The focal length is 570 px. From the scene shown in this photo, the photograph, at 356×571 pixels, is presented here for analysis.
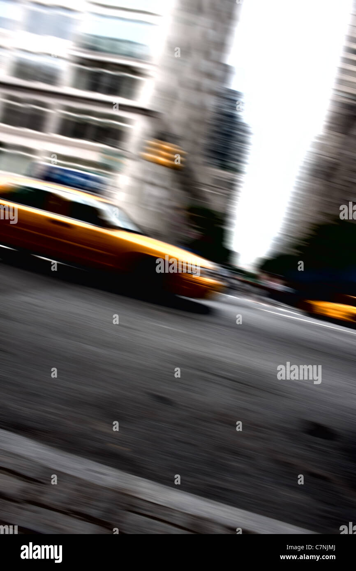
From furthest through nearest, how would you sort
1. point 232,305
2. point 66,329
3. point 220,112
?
point 220,112, point 232,305, point 66,329

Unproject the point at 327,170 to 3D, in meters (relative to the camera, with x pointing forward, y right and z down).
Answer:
(64.38, 16.97, -13.06)

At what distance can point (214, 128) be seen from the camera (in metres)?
39.7

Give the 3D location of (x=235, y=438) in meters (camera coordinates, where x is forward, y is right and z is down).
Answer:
(3.90, 0.39, 1.05)

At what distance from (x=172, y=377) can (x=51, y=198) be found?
14.5 ft

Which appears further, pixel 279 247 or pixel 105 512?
pixel 279 247

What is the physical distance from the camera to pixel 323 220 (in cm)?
4462

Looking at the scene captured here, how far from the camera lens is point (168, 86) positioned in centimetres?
3122

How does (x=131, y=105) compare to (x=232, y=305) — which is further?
(x=131, y=105)

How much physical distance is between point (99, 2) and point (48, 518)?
33.4 meters

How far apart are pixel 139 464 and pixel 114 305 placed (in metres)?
3.88

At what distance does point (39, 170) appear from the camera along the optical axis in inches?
1154

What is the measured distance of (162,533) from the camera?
8.75 feet

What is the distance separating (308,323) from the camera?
1049 cm

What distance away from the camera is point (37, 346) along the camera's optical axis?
4957mm

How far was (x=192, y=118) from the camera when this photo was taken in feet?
115

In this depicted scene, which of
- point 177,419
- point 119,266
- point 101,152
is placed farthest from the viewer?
point 101,152

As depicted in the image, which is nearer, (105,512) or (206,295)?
(105,512)

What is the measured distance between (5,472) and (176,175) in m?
28.6

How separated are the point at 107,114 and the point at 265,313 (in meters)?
23.2

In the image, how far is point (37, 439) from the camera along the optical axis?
335 centimetres

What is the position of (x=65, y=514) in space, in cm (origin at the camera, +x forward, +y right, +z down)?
(266, -53, 107)

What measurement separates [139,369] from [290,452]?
5.25 feet
